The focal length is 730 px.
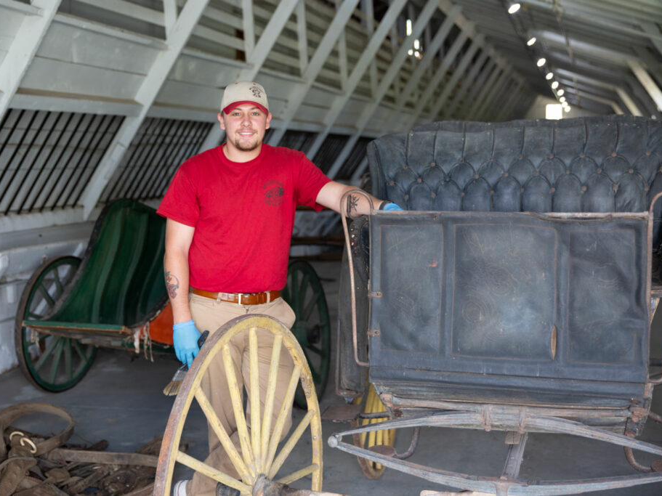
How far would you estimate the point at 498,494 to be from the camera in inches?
76.4

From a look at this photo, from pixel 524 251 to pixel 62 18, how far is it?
2721 millimetres

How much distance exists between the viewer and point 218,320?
260cm

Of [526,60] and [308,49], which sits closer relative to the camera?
[308,49]

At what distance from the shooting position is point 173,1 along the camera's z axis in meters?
4.63

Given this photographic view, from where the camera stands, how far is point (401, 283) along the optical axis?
228 cm

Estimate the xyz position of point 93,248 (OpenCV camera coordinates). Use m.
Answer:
(-1.41, 0.00, 4.31)

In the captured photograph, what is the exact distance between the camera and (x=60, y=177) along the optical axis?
15.7 feet

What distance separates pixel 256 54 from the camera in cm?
598

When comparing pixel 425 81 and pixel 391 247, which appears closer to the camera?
pixel 391 247

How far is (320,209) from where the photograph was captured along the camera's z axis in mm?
2938

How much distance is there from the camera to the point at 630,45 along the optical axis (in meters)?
8.50

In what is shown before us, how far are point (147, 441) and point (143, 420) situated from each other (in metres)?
0.32

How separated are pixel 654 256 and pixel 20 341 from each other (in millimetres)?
3218

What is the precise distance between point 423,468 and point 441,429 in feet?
5.33

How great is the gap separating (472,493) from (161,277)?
3.11m

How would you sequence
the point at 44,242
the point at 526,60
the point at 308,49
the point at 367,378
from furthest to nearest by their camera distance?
1. the point at 526,60
2. the point at 308,49
3. the point at 44,242
4. the point at 367,378

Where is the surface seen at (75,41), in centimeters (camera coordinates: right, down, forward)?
(-139, -112, 396)

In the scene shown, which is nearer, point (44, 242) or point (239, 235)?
point (239, 235)

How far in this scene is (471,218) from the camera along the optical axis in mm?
2219

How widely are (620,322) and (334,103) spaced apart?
6587 mm

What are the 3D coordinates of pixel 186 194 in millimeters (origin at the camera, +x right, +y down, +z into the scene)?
(-505, -185, 2541)

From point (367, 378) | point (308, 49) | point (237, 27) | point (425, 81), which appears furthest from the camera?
point (425, 81)
